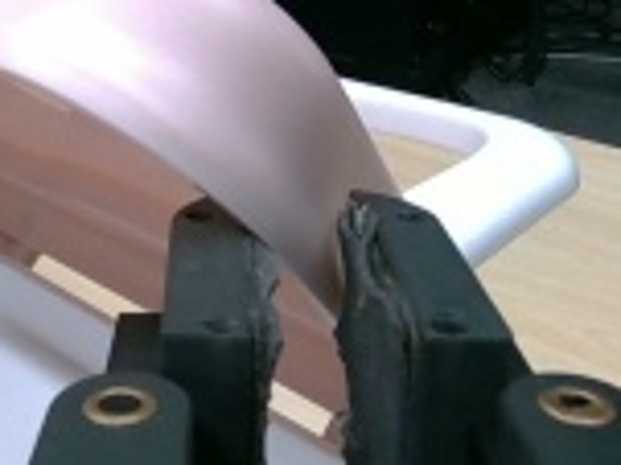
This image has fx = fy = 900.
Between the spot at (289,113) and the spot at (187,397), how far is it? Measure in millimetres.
Around 37 mm, point to point.

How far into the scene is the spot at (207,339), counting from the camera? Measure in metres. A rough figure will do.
Looks like 0.08 m.

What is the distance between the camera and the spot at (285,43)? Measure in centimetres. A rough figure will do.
Looks like 10 cm.

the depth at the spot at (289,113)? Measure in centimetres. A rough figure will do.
Around 10 cm.

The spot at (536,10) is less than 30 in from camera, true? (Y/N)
N.

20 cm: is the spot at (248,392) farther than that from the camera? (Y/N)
N.

